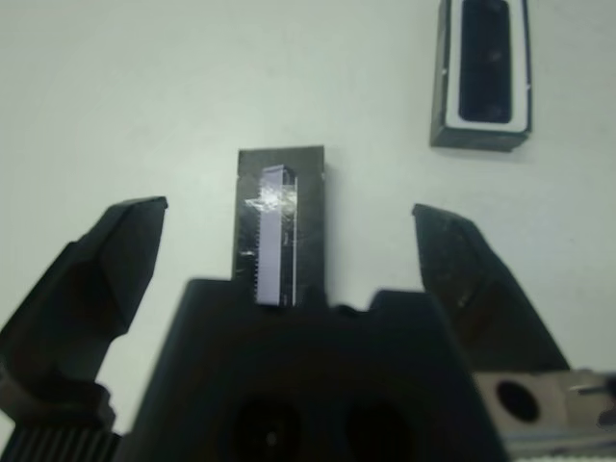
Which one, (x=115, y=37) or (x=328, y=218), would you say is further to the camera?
(x=115, y=37)

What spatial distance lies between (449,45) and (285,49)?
0.12 meters

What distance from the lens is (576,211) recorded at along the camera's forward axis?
0.553 ft

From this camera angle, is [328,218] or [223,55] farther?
[223,55]

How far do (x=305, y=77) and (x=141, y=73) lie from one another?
0.464 feet

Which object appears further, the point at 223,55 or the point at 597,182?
the point at 223,55

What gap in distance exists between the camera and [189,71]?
0.23 meters

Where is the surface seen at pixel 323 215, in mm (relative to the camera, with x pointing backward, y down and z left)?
(-164, -10, -19)

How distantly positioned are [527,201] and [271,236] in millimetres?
159

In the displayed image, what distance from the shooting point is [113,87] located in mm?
244

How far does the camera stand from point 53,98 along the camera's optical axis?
25.2 cm

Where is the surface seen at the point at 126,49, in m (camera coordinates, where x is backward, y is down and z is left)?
(-0.249, -0.162, 0.145)

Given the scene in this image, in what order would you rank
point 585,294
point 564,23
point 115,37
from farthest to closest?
point 115,37
point 564,23
point 585,294

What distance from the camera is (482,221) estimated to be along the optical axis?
175 mm

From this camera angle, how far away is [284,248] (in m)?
0.16

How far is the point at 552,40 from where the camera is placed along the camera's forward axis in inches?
7.57

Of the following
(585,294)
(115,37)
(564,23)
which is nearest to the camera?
(585,294)

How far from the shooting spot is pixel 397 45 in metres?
0.21

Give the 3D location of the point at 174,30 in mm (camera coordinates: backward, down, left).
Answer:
(-245, -176, 101)

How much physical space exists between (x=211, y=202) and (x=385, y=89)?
15.0cm

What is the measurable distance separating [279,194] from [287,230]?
0.89 inches

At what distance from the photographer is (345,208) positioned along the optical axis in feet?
0.63

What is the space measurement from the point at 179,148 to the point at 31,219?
0.14m
